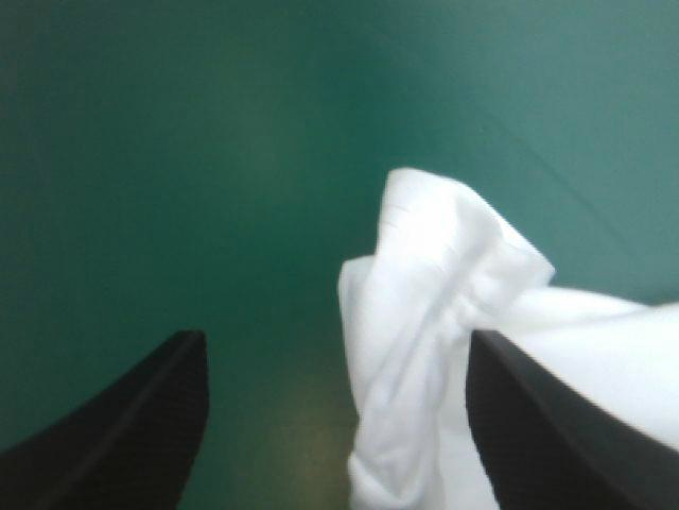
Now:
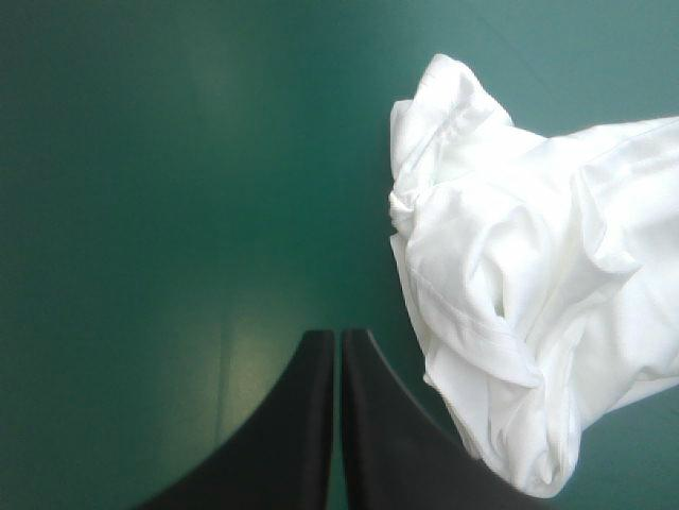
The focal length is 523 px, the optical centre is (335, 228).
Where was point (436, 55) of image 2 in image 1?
[398, 171]
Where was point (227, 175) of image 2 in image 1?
[112, 370]
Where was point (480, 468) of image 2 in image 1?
on the gripper
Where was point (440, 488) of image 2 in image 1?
on the gripper
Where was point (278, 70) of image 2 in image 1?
[177, 207]
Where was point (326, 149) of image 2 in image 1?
[245, 328]
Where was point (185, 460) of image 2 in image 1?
out of view
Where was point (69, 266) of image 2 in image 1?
out of view
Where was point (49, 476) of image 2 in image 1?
out of view
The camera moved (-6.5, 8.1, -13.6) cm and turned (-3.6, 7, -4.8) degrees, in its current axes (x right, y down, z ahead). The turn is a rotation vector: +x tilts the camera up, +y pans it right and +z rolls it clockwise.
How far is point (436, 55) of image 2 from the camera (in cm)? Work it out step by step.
In image 1: (398, 171)
Lens distortion: small
Without the rotation = (398, 171) rotated by (3.6, -7, 4.8) degrees = (340, 141)
Disparity in x = 340 - 436 = -96 px
Pixels from centre = 340 - 335 = 5 px
Depth = (focal length * move right - pixels from centre * move ahead) / disparity = (523 * (-6.5) - 5 * (-13.6)) / (-96) = (-3399.5 - (-68)) / (-96) = -3331.5 / (-96) = 34.7 cm
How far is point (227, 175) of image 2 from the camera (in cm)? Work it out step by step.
In image 1: (112, 370)
Lens distortion: small
Without the rotation = (112, 370) rotated by (3.6, -7, 4.8) degrees = (25, 320)
Disparity in x = 25 - 227 = -202 px
Pixels from centre = 25 - 335 = -310 px
Depth = (focal length * move right - pixels from centre * move ahead) / disparity = (523 * (-6.5) - (-310) * (-13.6)) / (-202) = (-3399.5 - 4216) / (-202) = -7615.5 / (-202) = 37.7 cm
